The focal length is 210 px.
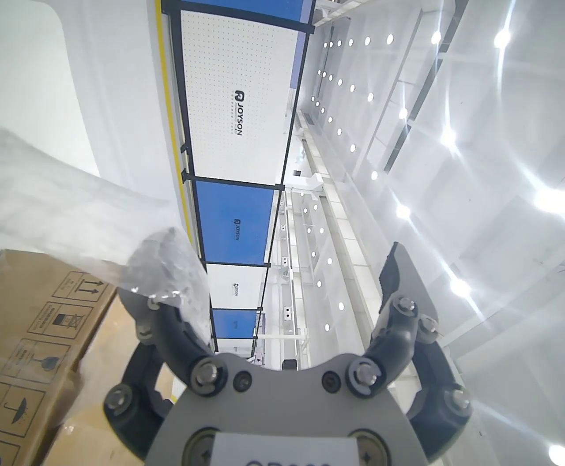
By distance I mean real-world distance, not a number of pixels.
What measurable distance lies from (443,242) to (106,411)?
5979 millimetres

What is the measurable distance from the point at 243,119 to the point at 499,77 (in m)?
4.753

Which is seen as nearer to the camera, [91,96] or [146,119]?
[91,96]

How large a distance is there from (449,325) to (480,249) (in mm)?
1810

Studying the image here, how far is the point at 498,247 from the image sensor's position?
3.728m

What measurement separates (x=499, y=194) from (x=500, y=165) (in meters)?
0.534

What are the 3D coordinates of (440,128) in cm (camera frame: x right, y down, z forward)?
(352.1, -241.0, 464.2)

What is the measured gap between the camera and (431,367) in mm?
67

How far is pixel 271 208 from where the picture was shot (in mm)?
2815

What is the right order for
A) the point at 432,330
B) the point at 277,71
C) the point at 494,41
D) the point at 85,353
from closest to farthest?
the point at 432,330
the point at 85,353
the point at 277,71
the point at 494,41

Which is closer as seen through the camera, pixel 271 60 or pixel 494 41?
pixel 271 60

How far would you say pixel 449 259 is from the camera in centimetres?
463.6

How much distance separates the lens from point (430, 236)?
16.702ft

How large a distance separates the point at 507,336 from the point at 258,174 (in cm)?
513.3

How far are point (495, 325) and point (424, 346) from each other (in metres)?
5.584

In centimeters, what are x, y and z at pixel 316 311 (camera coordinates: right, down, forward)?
(104.3, 275.0, 736.3)

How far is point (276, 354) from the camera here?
21.016 feet

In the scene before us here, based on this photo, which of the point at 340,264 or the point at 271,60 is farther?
the point at 340,264

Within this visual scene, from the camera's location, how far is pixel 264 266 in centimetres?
353.0

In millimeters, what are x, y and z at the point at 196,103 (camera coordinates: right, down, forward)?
(-865, -1251, 1971)

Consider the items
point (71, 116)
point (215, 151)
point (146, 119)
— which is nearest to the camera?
point (71, 116)

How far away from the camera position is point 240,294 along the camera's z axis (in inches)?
157.07

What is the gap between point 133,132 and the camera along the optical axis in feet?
4.703
